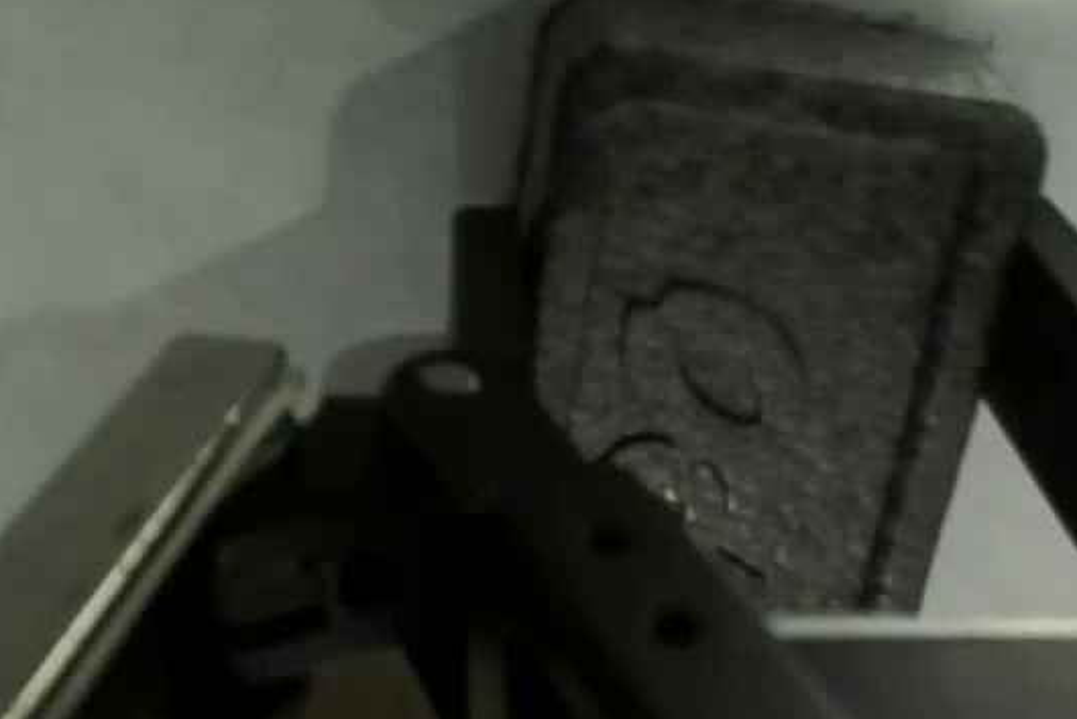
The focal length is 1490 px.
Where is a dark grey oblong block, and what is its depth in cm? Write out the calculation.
Position in the image: (764, 223)
Edges: (525, 250), (985, 347)
Size in the image = sqrt((985 - 525)**2 + (347 - 250)**2) = 470 px
True size ~ 4.7 cm
Distance = focal length * true size / size in the image = 1490 * 4.7 / 470 = 14.9 cm
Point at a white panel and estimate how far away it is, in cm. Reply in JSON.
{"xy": [13, 15], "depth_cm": 18.0}
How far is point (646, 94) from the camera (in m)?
0.15
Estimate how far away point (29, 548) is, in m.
0.10
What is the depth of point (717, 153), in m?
0.15
